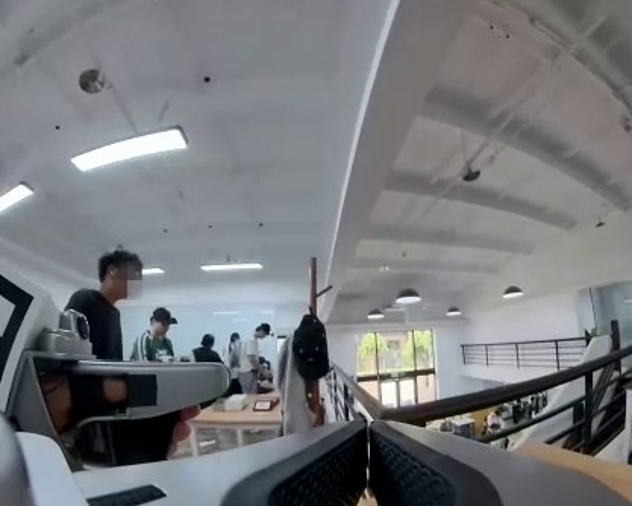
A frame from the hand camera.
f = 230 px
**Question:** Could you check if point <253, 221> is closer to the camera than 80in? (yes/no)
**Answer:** No

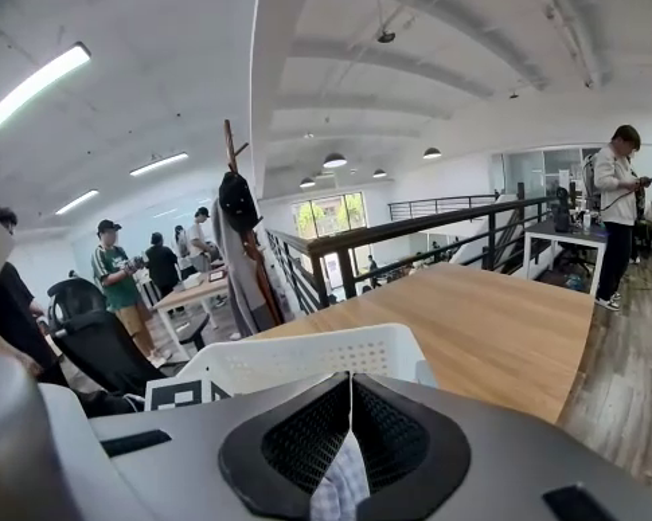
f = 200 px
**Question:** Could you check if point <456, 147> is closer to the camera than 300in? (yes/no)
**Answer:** Yes

